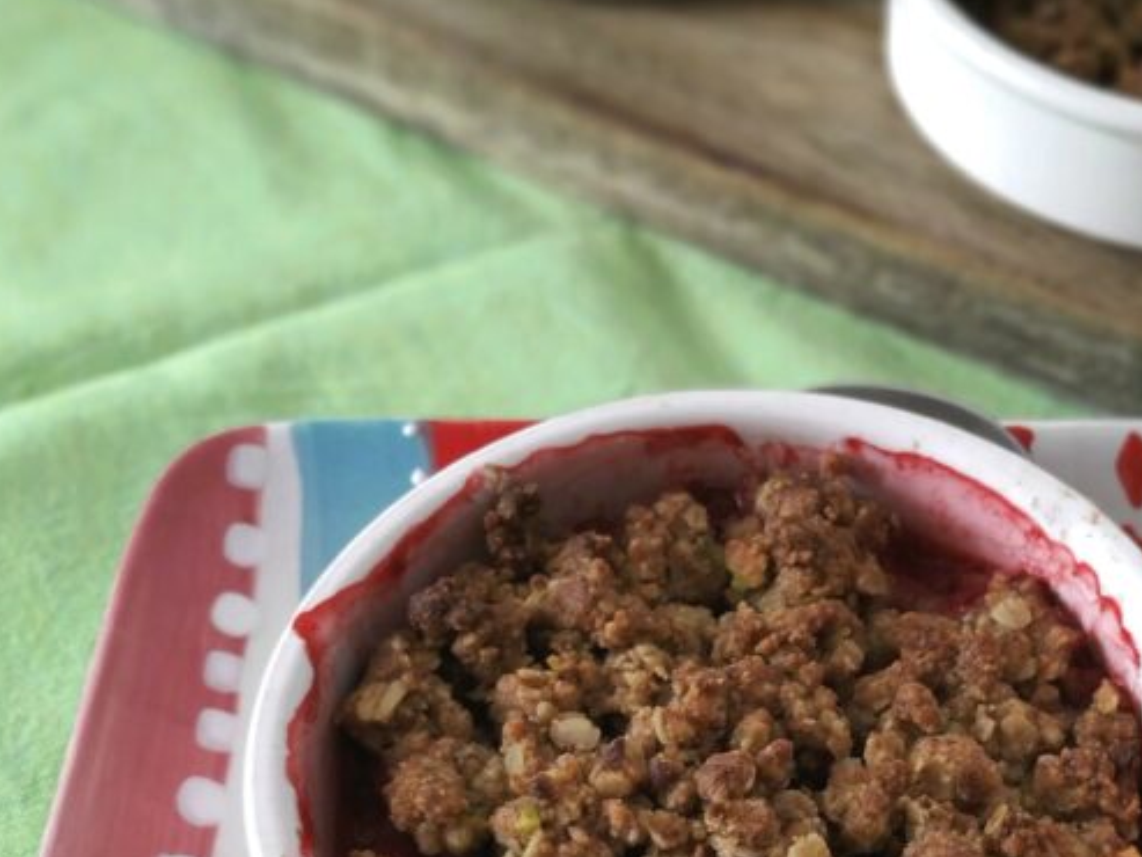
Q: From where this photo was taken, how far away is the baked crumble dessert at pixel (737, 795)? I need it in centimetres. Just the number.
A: 40
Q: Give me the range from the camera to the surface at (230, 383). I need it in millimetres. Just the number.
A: 545
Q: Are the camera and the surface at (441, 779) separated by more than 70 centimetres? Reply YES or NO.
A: NO
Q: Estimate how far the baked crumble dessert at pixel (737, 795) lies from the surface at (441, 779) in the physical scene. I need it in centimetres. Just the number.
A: 4
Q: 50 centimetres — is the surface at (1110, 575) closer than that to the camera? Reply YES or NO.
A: YES
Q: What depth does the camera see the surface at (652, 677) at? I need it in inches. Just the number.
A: 16
